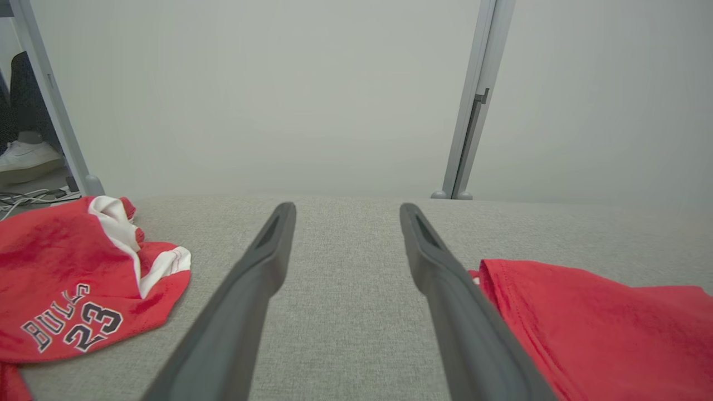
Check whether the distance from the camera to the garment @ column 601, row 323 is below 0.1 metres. no
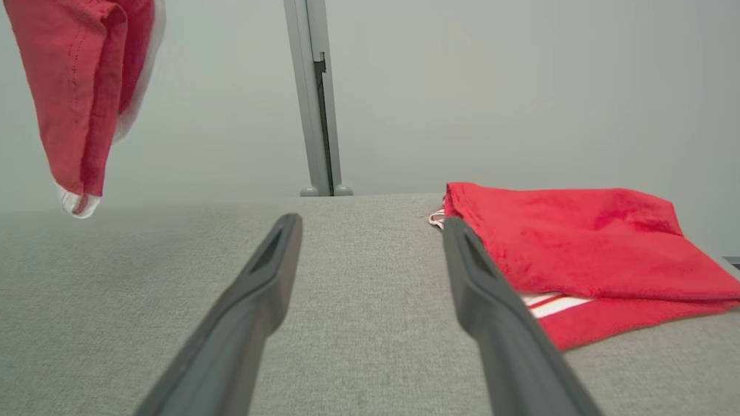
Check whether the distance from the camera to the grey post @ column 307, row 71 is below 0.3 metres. no
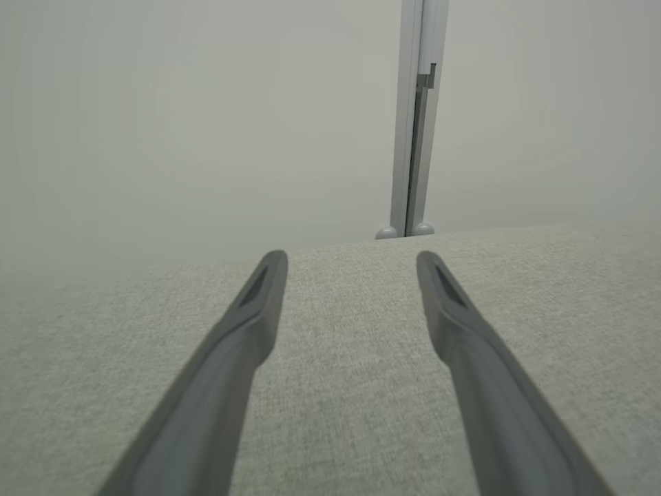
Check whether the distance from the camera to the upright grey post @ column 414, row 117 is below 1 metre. yes
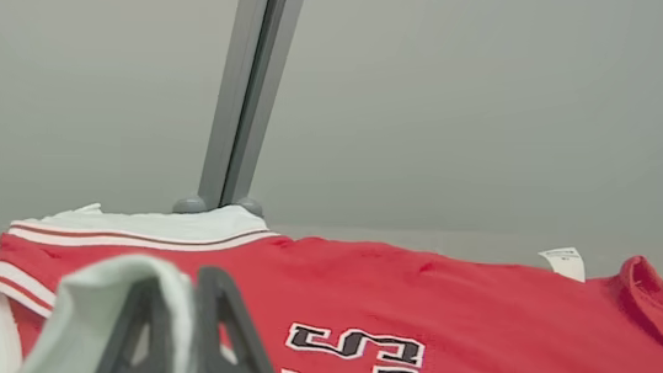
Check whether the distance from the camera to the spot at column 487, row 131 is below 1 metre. yes
